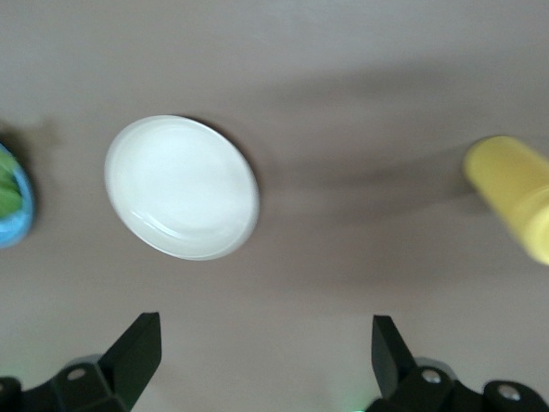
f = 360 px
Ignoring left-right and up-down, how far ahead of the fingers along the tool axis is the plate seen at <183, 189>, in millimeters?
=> 323 mm
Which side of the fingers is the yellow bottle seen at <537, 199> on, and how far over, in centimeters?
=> 20.2 cm to the right
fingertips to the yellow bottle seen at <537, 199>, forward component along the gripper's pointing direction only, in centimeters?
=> 11.6 cm
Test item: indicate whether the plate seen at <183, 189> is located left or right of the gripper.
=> left
